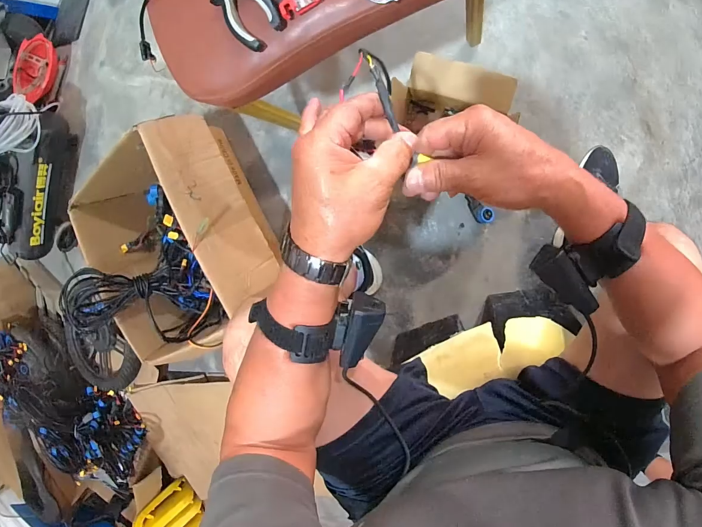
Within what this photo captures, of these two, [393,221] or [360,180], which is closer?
[360,180]

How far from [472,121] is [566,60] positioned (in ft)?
1.93

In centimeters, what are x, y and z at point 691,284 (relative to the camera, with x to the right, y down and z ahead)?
(25.8, 2.3, 19.2)

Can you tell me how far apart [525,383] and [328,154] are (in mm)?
419

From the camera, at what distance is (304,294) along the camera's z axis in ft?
0.91

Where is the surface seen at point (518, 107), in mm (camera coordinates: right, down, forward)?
(338, -318, 647)

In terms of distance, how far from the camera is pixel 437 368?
56.8cm

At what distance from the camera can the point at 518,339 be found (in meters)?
0.52

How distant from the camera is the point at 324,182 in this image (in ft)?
0.79

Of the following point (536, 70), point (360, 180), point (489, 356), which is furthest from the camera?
point (536, 70)

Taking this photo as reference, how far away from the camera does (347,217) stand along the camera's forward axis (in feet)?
0.82

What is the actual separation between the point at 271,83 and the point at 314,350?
0.27 m

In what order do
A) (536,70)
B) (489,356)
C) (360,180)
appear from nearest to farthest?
(360,180) → (489,356) → (536,70)

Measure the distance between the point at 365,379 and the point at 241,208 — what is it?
0.40 metres

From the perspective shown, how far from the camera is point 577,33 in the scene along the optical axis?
55.6 cm

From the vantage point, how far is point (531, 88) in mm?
629

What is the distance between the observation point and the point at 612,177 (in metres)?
0.61

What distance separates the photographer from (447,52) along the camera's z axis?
0.64m

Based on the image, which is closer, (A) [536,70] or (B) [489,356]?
(B) [489,356]

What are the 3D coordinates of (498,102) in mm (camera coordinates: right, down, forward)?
(260, -289, 576)

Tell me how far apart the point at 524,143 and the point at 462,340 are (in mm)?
401

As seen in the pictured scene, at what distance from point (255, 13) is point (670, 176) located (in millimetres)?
897
